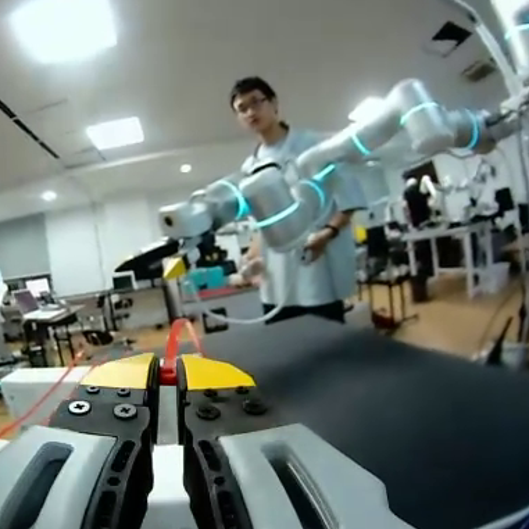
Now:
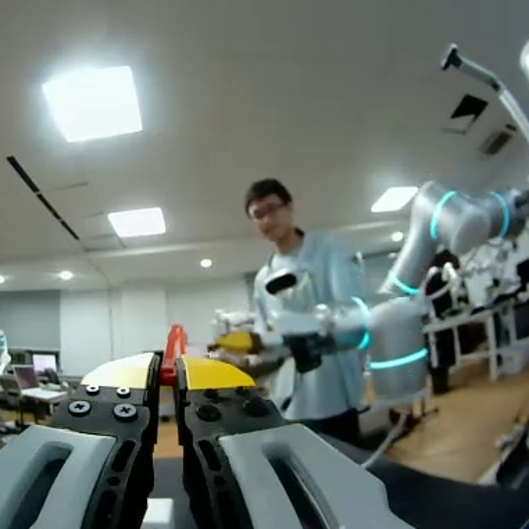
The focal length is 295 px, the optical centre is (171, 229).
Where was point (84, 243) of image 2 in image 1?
[64, 161]
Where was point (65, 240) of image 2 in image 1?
[46, 161]
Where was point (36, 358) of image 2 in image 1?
[30, 284]
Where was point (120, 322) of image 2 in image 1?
[105, 236]
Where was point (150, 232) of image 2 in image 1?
[129, 142]
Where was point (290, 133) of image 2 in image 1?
[265, 41]
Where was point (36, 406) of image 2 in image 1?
[38, 332]
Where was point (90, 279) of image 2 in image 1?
[73, 197]
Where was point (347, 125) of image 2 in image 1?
[323, 35]
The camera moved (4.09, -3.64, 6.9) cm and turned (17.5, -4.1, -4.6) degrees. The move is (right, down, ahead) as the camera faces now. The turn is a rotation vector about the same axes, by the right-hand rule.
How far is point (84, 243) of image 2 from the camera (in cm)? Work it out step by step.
Same point in image 1: (64, 161)
Lens distortion: too large to triangulate
Depth ≈ 384.2 cm
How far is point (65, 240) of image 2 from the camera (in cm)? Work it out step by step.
Same point in image 1: (46, 161)
Lens distortion: too large to triangulate
Depth ≈ 371.9 cm
